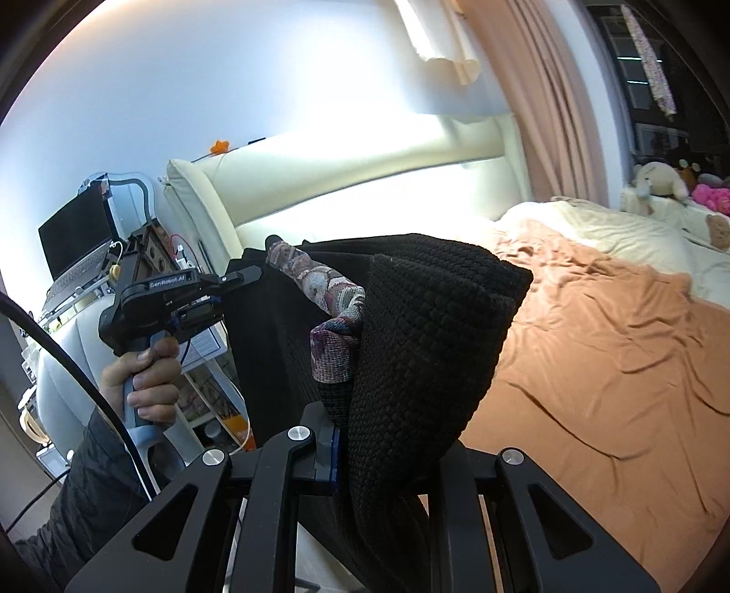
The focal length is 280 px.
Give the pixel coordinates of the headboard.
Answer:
(319,182)

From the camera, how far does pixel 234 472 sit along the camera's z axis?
63 mm

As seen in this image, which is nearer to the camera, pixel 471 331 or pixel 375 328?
pixel 471 331

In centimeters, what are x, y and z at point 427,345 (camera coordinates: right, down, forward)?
(1.4, 0.9, 6.1)

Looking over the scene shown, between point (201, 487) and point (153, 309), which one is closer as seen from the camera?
point (201, 487)

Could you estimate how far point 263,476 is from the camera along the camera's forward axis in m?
0.058

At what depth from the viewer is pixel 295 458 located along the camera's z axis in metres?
0.071

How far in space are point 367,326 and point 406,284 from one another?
0.071 feet

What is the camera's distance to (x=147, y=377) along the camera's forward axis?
0.652ft

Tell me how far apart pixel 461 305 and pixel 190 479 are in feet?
0.252

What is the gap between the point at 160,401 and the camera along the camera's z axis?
0.667ft

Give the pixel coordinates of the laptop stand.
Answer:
(79, 293)

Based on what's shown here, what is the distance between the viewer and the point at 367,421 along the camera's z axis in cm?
7.4

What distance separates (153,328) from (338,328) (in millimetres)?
221

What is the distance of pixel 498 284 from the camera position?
62 mm

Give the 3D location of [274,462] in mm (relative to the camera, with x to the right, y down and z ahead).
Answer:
(-22, 41, 64)

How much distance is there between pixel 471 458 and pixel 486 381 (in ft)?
0.090

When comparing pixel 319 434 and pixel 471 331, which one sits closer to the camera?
pixel 471 331

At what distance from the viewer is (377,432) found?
0.228ft
